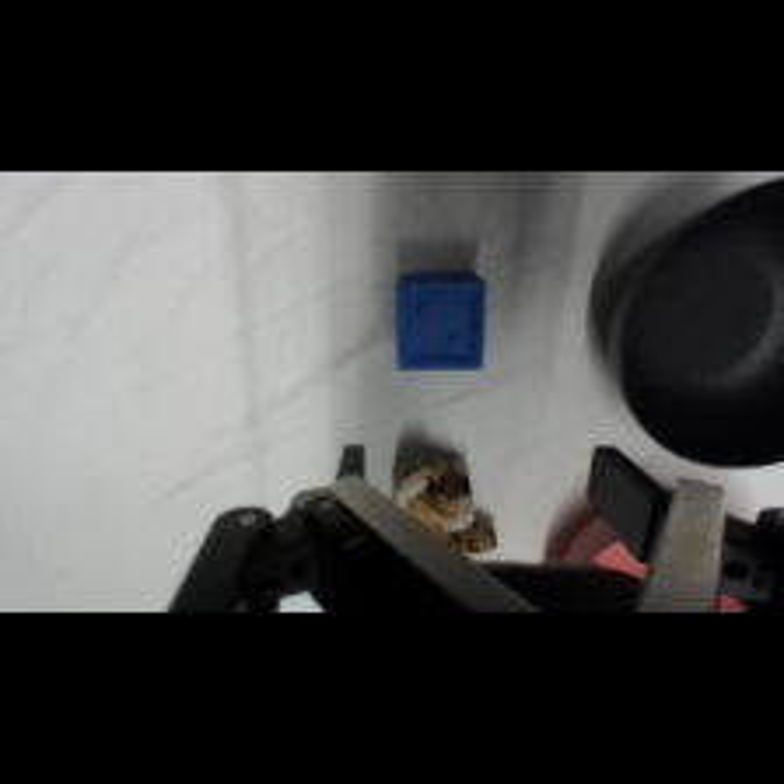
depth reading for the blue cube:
26.8cm.
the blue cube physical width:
5.3cm.
